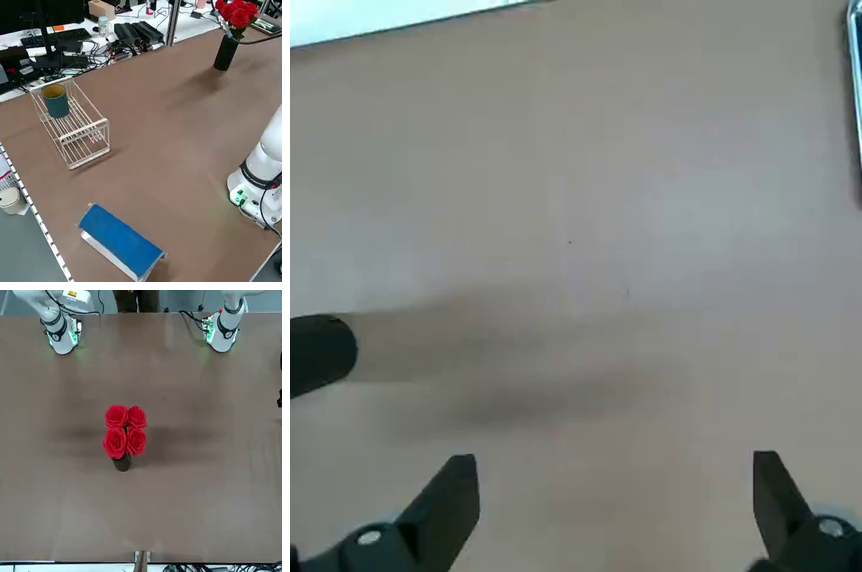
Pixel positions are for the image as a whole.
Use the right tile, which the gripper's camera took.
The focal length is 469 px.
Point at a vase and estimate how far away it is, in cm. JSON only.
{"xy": [300, 356], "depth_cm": 51.3}
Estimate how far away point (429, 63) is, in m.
0.591
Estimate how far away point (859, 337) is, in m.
0.593
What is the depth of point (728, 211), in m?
0.590
